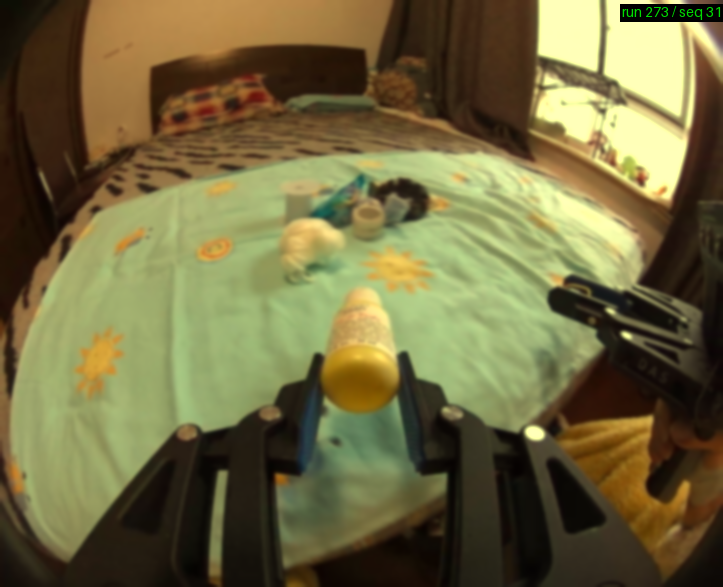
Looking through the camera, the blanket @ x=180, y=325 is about 18.8 centimeters away.
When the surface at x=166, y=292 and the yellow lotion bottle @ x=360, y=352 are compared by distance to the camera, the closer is the yellow lotion bottle @ x=360, y=352.
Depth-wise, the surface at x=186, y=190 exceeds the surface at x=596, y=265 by 11.9 centimeters.
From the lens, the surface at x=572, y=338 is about 20.9 centimeters away.
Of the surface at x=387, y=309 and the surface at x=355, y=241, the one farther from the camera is the surface at x=355, y=241.
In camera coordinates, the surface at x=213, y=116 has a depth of 105.9 centimeters.
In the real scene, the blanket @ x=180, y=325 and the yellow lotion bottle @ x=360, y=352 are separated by 16.9 centimeters, point to point.
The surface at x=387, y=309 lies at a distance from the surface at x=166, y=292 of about 20.3 centimeters.
